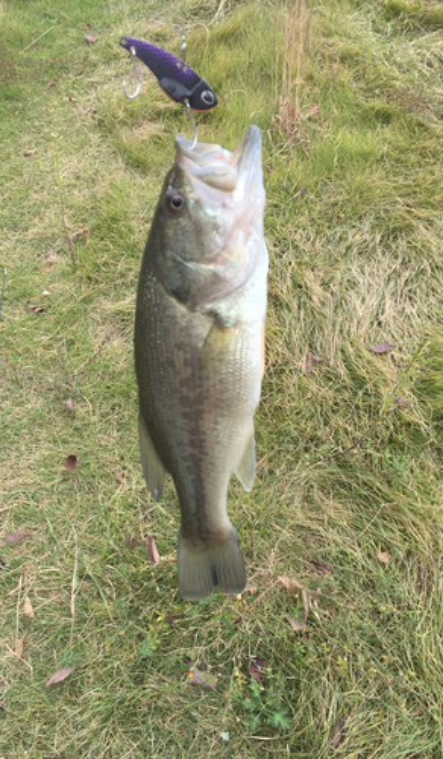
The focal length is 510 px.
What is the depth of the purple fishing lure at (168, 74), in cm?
35.1
